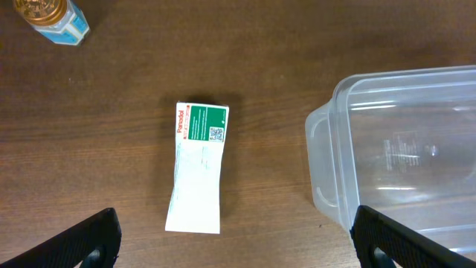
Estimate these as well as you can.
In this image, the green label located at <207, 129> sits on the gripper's left.
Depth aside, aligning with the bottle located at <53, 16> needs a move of 16.5 cm to the left and 7.3 cm up.
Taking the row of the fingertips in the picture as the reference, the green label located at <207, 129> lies above it.
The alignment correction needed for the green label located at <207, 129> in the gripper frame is 3.0 cm to the left and 2.5 cm down.
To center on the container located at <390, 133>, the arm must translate right.
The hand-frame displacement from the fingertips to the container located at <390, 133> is 17.5 cm to the right, 4.8 cm down and 17.9 cm forward.
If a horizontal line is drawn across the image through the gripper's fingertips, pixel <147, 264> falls below it.
